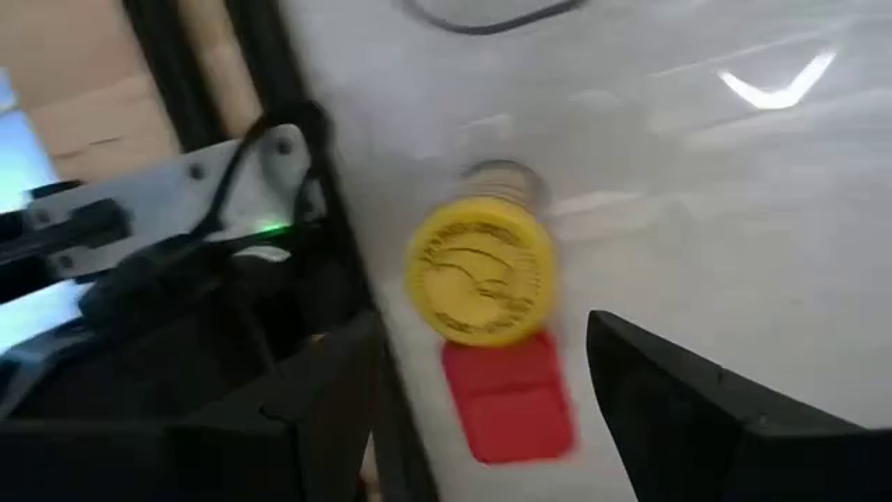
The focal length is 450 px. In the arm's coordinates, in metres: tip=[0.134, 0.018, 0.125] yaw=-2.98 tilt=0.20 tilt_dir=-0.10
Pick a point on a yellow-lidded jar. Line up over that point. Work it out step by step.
Yellow-lidded jar: at (481, 257)
Spot straight below the gripper: (505, 268)
Error right in the image: about -0.009 m
Error up in the image: about 0.003 m
Image right, in the arm's axes = (cos(yaw), sin(yaw)) = (cos(-2.98), sin(-2.98)) = (-0.987, -0.161)
Image up, in the arm's axes = (-sin(yaw), cos(yaw)) = (0.161, -0.987)
Move = error right * image right + error up * image up = -0.009 * (-0.987, -0.161) + 0.003 * (0.161, -0.987) = (0.009, -0.002) m
Target = tip + move = (0.134, 0.018) + (0.009, -0.002) = (0.143, 0.016) m
Distance to move = sqrt(0.009^2 + (-0.002)^2) = 0.009 m
Lined up before the move (within 0.02 m)? 0.009 < 0.02, so yes
